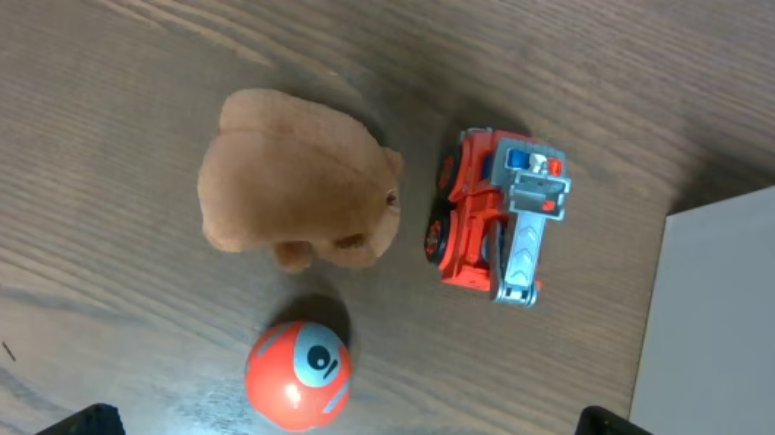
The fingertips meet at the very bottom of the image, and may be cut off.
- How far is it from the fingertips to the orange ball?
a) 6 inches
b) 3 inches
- a
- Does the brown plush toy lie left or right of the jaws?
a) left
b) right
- a
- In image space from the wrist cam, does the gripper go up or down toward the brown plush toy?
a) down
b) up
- b
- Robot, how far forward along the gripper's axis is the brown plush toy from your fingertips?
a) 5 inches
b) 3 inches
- a
